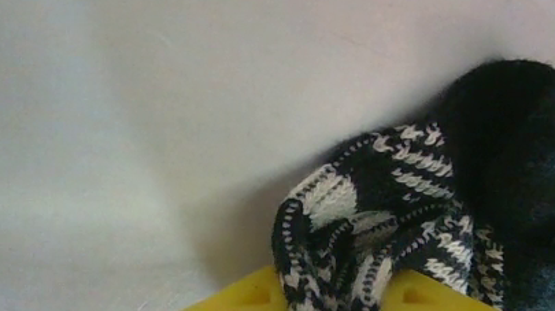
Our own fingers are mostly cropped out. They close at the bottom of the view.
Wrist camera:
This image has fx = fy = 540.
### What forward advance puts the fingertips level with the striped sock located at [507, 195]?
Around 9 mm to go.

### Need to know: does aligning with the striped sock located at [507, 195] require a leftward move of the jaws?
no

